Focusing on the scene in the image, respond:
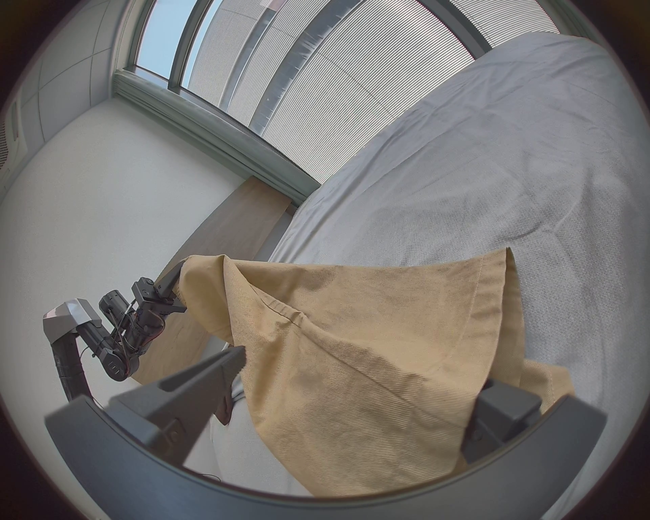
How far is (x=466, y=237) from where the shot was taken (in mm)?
145

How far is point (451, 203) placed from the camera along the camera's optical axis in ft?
0.589

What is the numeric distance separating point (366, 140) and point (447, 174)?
0.998m

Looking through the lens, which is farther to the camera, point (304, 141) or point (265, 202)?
point (265, 202)

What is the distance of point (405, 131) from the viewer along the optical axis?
0.467 metres

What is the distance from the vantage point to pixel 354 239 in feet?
1.119

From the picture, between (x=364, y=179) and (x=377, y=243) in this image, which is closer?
(x=377, y=243)

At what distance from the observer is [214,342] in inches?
29.31

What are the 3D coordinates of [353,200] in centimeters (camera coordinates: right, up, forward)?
(8.0, 16.6, 46.8)

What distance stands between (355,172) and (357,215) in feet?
1.134

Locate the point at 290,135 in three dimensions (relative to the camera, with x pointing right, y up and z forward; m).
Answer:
(-0.236, 0.878, 1.066)

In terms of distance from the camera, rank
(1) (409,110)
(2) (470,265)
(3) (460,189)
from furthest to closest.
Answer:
(1) (409,110)
(3) (460,189)
(2) (470,265)

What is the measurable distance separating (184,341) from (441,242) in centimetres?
103.3

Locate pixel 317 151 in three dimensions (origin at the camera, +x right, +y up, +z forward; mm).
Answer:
(-53, 764, 1113)

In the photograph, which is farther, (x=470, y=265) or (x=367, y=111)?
(x=367, y=111)

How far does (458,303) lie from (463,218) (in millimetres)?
104

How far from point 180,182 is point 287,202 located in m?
0.819

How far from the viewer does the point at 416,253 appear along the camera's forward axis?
0.633 ft

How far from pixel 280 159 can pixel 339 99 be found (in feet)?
1.850

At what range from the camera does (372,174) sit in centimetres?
46.5

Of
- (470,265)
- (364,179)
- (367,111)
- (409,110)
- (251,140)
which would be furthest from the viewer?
(251,140)

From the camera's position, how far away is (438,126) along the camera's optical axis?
0.989 feet

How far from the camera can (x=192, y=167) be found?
3.419 ft
